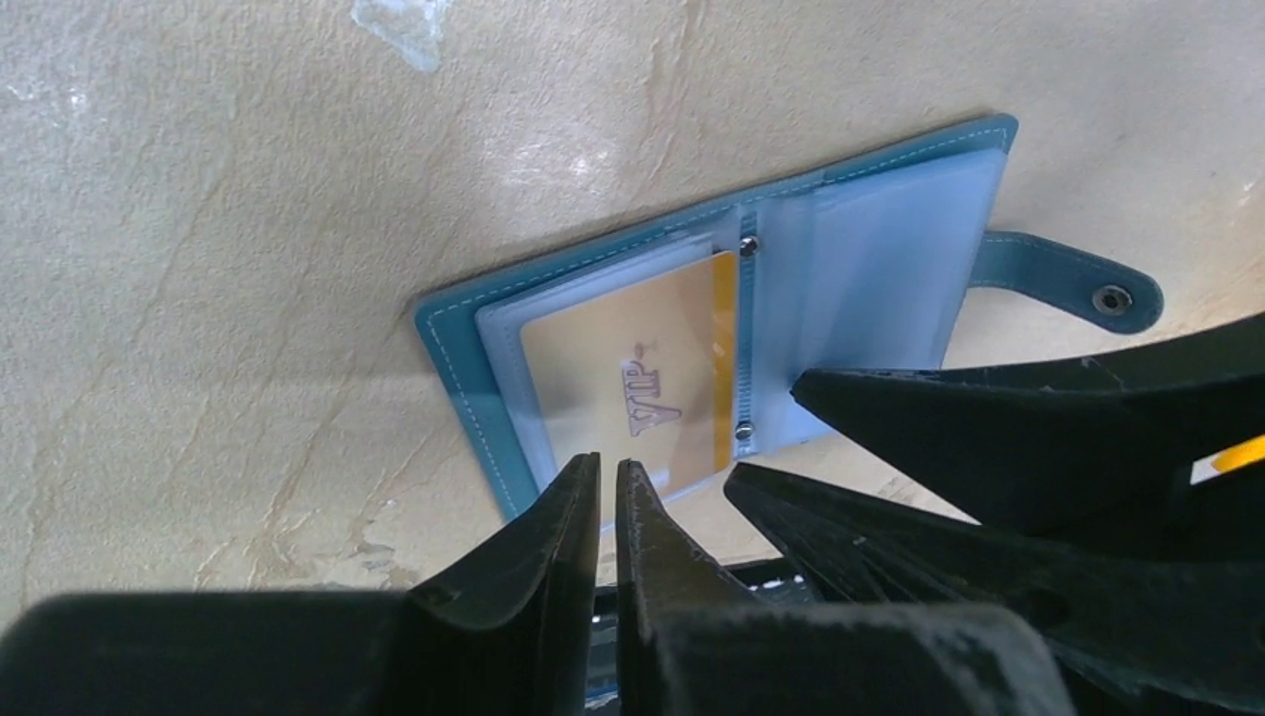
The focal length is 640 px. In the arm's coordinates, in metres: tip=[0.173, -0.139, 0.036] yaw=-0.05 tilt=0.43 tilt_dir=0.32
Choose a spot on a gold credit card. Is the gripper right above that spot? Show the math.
Gold credit card: pixel (630, 354)
Going straight down, the gripper lands at: (572, 399)
Gap right in the picture ≈ 0.015 m
Gap up in the picture ≈ 0.011 m
Picture right, in the arm's axes = (cos(yaw), sin(yaw)) = (cos(-0.05), sin(-0.05)) = (0.999, -0.050)
Picture up, in the arm's axes = (-sin(yaw), cos(yaw)) = (0.050, 0.999)
Move = gap right * picture right + gap up * picture up = 0.015 * (0.999, -0.050) + 0.011 * (0.050, 0.999) = (0.016, 0.010) m
New position = tip + move = (0.173, -0.139) + (0.016, 0.010) = (0.189, -0.129) m
Length of the move = sqrt(0.016^2 + 0.010^2) = 0.019 m
Lined up (within 0.02 m)? 0.019 < 0.02, so yes
